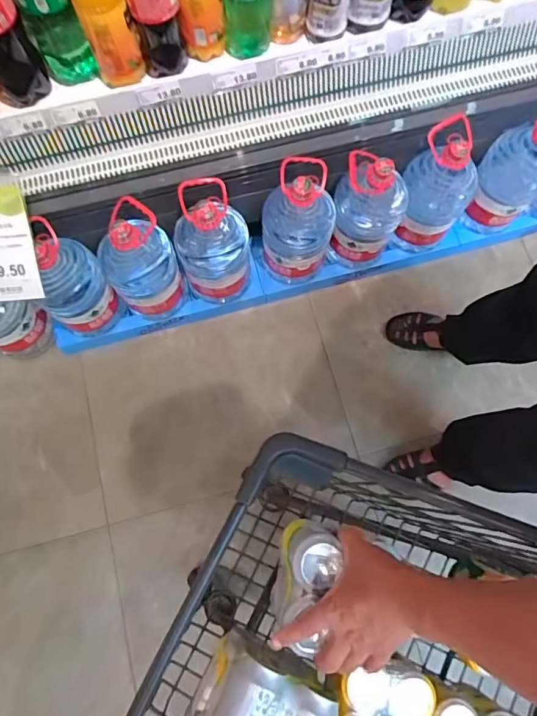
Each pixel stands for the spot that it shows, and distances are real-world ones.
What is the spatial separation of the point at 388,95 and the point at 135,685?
4.130 ft

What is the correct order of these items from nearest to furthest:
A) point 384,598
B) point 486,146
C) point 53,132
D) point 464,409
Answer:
point 384,598 → point 53,132 → point 486,146 → point 464,409

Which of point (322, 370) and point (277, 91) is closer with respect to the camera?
point (277, 91)

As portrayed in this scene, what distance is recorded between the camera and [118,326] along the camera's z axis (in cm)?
113.5

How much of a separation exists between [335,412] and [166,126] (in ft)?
2.298

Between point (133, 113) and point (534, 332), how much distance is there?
0.833 m

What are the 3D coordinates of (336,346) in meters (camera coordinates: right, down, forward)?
(0.163, -0.028, 1.143)

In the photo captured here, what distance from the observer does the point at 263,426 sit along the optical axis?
1101mm

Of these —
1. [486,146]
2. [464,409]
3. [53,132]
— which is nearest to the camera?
[53,132]

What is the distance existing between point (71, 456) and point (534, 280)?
3.209 ft

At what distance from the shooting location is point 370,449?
1.073m

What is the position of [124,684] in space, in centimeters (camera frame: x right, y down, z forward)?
(-26.8, 61.0, 89.1)

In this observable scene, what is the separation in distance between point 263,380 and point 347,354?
0.209 metres

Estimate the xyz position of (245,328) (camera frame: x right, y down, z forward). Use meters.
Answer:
(-0.056, -0.073, 1.172)

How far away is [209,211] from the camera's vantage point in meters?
0.885

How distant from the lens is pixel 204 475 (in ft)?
3.565

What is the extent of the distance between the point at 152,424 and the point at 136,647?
444 millimetres

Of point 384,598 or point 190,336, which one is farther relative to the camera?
point 190,336

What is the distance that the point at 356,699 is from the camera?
1.763 ft

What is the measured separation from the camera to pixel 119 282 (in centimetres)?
96.9

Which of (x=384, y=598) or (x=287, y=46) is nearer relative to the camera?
(x=384, y=598)

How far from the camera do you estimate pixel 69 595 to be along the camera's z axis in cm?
99.4

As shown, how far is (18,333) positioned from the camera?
1042 mm
